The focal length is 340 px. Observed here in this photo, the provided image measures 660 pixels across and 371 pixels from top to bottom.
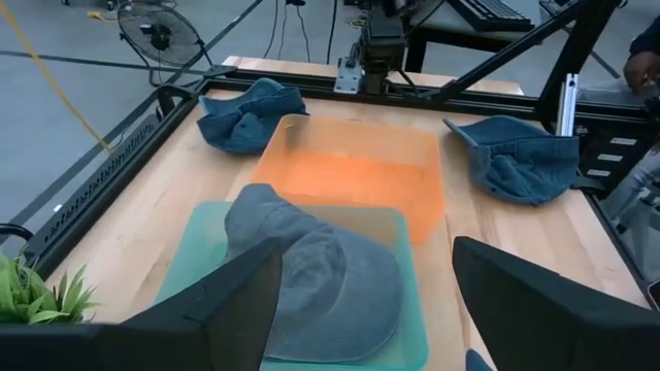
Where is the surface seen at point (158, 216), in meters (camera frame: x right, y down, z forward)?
(-0.248, 0.040, 0.474)

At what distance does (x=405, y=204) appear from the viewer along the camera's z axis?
0.51 m

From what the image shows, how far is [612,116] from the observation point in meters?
0.69

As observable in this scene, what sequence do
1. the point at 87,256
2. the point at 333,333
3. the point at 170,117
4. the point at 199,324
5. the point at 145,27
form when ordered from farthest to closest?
the point at 145,27
the point at 170,117
the point at 87,256
the point at 333,333
the point at 199,324

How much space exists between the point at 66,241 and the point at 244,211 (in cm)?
25.7

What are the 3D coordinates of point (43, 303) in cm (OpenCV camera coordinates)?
(-22.0, 8.7, 25.2)

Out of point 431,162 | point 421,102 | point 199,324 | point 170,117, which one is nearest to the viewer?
point 199,324

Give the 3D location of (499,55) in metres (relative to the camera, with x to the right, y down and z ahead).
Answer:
(0.323, -0.259, 0.640)

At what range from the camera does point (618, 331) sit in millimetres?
51

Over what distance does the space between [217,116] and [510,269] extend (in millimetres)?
568

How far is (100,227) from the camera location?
45.5 centimetres

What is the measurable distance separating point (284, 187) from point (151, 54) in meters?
2.59

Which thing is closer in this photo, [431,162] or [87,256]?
[87,256]

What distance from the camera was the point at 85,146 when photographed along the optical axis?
2.01m

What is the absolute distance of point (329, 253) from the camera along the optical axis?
31.3cm

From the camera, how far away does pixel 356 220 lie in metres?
0.41

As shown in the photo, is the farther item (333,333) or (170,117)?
(170,117)

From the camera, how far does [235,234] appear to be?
13.87 inches

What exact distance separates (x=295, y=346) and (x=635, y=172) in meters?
0.89

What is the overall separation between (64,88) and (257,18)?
6.936 feet

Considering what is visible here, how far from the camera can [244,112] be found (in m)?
0.63

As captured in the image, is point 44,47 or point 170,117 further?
point 44,47

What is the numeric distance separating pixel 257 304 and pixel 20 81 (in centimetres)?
356.8
